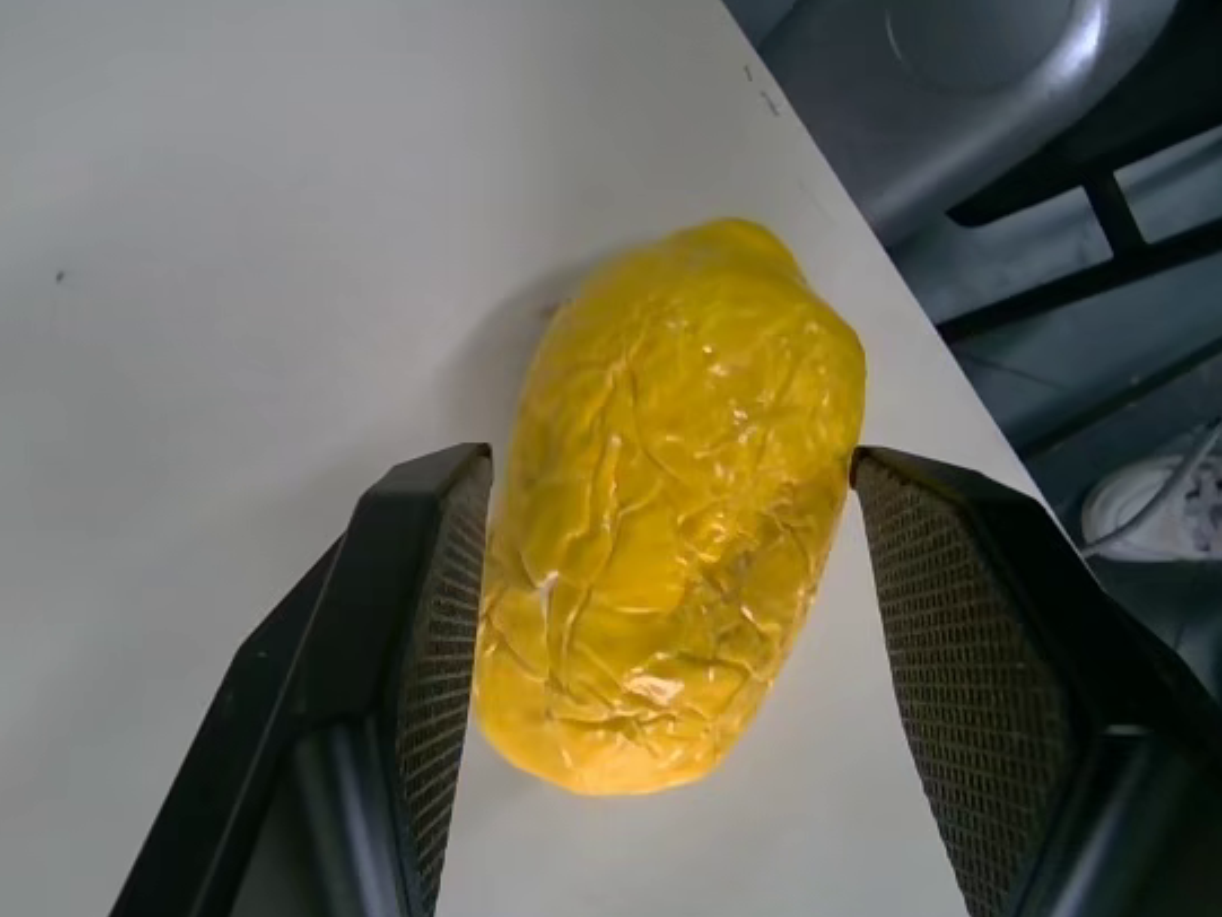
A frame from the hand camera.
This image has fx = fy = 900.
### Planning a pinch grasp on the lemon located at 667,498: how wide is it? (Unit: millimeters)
~41 mm

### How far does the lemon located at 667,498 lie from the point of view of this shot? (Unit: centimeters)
~10.0 cm

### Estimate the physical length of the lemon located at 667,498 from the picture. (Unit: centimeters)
~7.3 cm

